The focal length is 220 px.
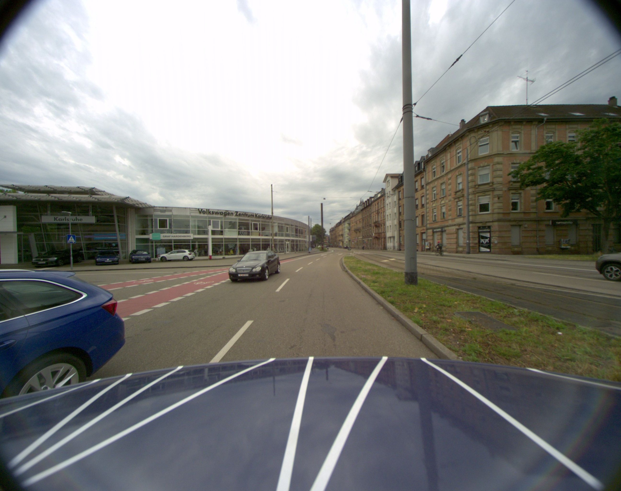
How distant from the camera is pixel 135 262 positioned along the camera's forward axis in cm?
2402

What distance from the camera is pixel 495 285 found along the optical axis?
8.34 m

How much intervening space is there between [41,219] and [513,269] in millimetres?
44652

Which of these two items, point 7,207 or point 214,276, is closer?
point 214,276

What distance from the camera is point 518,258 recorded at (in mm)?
20996

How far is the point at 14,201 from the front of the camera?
22794mm

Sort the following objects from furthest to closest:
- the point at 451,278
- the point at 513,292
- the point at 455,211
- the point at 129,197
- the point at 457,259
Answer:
1. the point at 455,211
2. the point at 129,197
3. the point at 457,259
4. the point at 451,278
5. the point at 513,292

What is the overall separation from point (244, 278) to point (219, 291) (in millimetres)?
1170

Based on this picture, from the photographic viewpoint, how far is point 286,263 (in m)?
22.6

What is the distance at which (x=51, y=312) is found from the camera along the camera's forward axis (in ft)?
7.11

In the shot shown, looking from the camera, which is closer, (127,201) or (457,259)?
(457,259)

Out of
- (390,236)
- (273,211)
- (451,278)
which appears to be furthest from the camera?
(390,236)

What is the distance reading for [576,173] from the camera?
52.9 feet

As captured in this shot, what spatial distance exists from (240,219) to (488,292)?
33.4 m

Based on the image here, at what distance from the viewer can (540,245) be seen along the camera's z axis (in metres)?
25.3

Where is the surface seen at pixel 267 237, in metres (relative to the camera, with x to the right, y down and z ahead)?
(-7.89, -1.78, 38.58)

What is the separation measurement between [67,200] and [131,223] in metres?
6.09

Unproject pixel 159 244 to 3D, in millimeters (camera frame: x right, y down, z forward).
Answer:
(-20337, -455, 29176)

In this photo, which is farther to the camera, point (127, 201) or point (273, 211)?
point (273, 211)

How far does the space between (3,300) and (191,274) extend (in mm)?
14230

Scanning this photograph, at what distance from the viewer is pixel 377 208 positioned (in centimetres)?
6450

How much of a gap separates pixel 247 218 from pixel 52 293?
1353 inches

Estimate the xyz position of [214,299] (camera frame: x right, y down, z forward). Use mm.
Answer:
(-3317, 1743, 7423)
